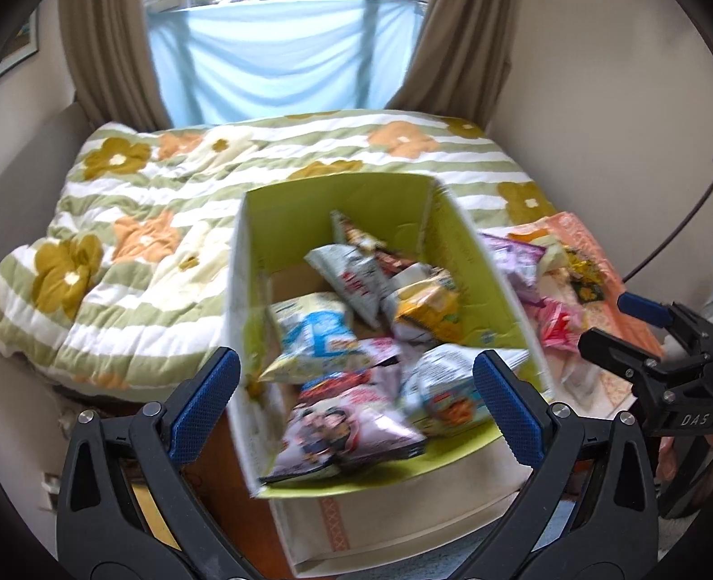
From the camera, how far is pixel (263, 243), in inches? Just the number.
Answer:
13.1
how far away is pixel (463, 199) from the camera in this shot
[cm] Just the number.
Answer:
79.6
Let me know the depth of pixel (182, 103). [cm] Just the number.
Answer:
96.9
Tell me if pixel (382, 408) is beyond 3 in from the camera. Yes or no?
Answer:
Yes
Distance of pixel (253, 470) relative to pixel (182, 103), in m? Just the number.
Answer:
1.582
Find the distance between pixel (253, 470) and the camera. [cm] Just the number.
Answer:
15.4
